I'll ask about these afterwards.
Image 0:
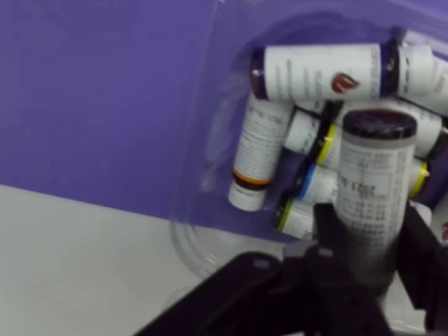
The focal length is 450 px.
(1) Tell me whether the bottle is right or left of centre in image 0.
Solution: right
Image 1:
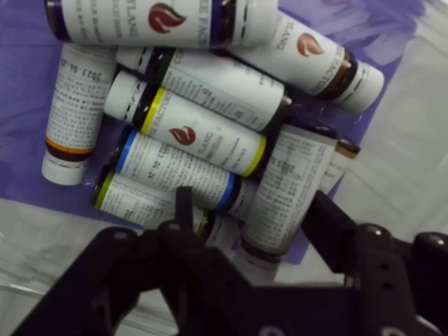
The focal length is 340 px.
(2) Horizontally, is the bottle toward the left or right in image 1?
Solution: left
